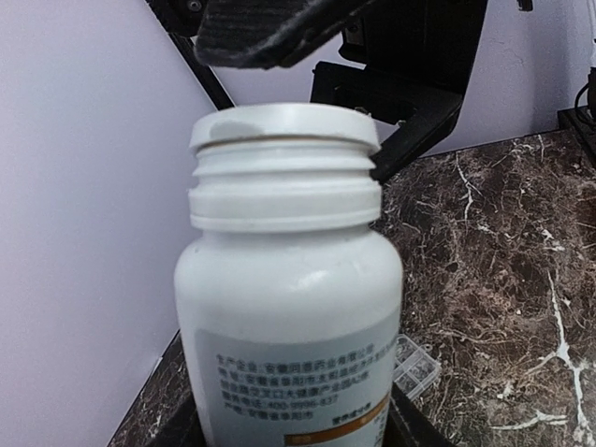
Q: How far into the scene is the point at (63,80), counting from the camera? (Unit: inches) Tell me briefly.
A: Roughly 17.5 in from the viewpoint.
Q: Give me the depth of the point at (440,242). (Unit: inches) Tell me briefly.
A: Estimated at 16.3 in.
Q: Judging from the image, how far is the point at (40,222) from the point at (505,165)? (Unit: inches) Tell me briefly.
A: Roughly 30.3 in in a straight line.
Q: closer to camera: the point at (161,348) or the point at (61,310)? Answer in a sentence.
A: It looks like the point at (61,310) is nearer.
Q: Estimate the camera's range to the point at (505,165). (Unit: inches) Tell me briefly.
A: 17.8 in from the camera.
